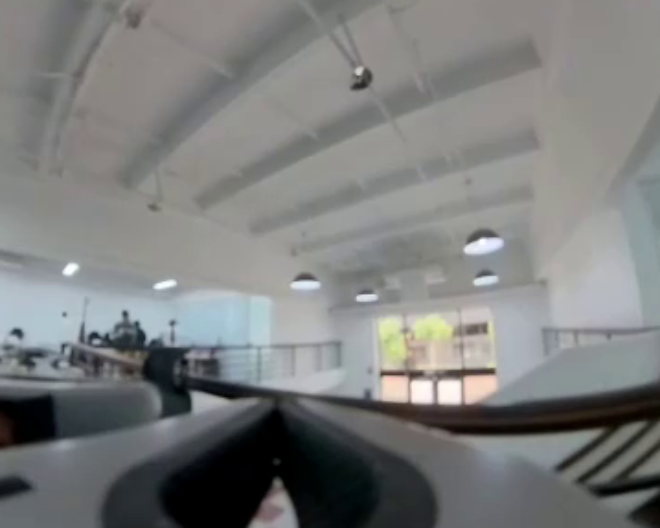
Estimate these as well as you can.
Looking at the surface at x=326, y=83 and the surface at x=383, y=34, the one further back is the surface at x=326, y=83.
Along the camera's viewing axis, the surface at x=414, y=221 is 5.54 m out.
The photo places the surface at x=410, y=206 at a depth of 5.32 m.
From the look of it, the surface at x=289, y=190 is 4.83 m from the camera.
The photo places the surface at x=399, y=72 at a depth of 2.72 m.
